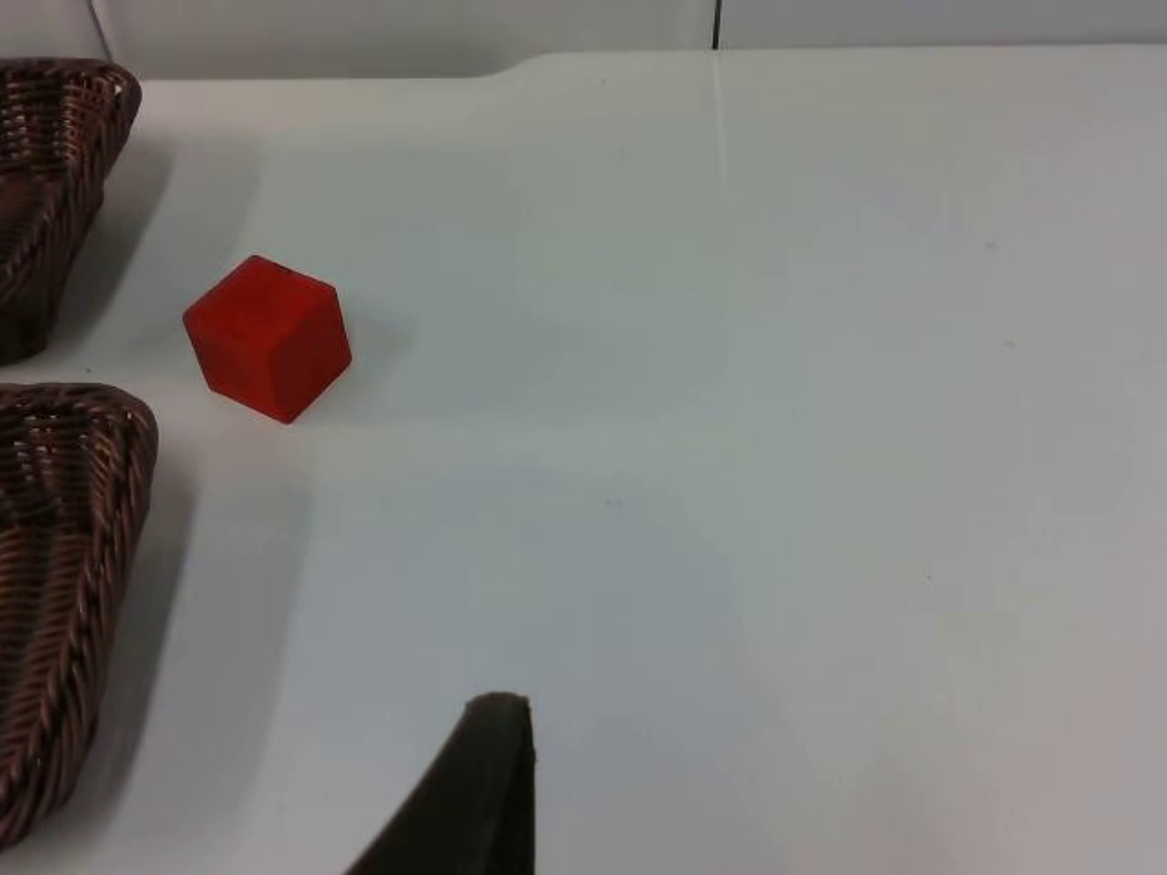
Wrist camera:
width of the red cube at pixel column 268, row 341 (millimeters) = 75
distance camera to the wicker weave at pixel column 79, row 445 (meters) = 0.453
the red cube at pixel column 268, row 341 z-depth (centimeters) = 49.2
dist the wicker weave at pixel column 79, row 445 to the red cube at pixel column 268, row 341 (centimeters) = 8.9
